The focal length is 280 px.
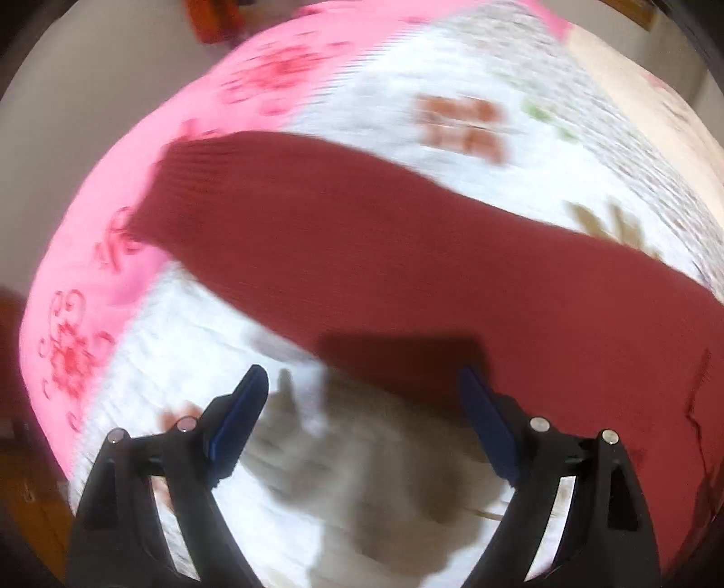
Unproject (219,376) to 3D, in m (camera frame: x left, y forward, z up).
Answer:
(0.091, 0.153, -0.049)

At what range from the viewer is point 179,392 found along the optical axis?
0.490 feet

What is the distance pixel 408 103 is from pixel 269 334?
0.602 feet

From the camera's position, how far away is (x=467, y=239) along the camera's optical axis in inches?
6.29

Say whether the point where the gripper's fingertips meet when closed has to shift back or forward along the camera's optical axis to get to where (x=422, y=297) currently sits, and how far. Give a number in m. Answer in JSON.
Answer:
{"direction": "forward", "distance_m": 0.023}

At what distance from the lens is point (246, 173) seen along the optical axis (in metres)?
0.161

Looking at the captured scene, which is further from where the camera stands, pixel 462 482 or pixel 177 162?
pixel 177 162

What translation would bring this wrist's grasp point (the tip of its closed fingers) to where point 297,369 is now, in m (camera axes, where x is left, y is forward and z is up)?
(0.038, 0.026, -0.007)

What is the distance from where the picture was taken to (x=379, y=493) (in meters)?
0.137

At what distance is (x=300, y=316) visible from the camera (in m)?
0.155

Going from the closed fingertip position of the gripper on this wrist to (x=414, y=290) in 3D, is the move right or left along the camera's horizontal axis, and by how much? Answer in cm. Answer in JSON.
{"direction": "right", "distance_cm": 2.9}

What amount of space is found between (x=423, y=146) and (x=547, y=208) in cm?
10.8

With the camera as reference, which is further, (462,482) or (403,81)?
(403,81)

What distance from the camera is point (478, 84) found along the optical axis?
0.553ft

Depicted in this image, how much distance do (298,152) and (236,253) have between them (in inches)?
3.05

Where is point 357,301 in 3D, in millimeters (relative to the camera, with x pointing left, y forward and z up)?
(3, 154, -2)

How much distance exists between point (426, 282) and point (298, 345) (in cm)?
8.2

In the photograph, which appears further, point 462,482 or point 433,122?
point 433,122

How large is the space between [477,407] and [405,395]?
0.062 m

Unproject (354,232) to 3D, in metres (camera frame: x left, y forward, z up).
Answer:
(0.005, 0.158, 0.038)

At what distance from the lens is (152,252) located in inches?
6.39

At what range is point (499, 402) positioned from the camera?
0.082 metres

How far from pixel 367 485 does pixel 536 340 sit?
0.449 ft

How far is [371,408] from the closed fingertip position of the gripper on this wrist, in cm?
3.5

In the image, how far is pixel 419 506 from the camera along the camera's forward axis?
13.2 centimetres
